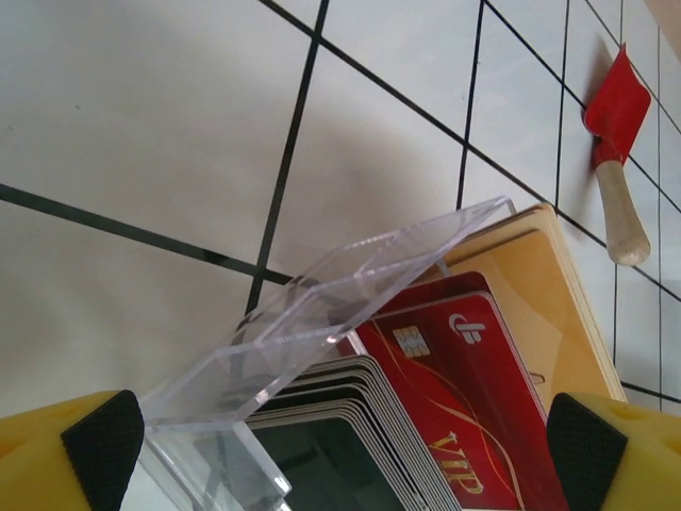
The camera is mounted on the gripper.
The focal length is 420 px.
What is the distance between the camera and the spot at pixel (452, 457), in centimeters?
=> 14.4 cm.
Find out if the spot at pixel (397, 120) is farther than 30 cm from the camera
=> No.
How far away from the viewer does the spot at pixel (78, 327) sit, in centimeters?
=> 11.2 cm.
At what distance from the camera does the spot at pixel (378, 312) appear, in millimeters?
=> 130 mm.
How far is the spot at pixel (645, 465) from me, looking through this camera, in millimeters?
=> 66 mm.
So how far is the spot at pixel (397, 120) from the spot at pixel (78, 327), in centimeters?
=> 15.2 cm.
